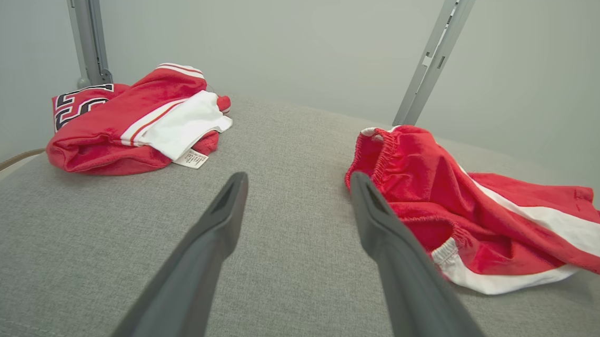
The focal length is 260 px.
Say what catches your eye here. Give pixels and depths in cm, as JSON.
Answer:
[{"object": "shorts", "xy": [480, 211], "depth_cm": 26.4}]

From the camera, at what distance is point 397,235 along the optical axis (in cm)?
7.6

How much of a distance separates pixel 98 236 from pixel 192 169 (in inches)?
4.28

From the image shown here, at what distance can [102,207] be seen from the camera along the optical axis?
8.84 inches

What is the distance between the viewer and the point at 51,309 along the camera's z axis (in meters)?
0.165

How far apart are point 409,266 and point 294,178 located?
0.243 meters

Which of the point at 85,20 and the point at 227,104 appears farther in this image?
the point at 85,20

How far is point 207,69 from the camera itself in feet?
2.622

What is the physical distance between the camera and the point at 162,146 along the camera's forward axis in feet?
0.883

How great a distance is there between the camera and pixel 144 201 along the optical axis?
239mm

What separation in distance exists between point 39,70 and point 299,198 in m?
0.713

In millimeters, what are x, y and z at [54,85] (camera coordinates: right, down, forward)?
(-622, -211, 599)

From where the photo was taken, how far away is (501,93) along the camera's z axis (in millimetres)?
785

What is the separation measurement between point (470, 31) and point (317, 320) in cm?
84.8

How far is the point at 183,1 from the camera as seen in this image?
699mm

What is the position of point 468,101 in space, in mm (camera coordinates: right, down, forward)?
(527, -211, 805)

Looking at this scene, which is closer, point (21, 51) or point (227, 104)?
point (227, 104)

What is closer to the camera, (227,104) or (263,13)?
(227,104)
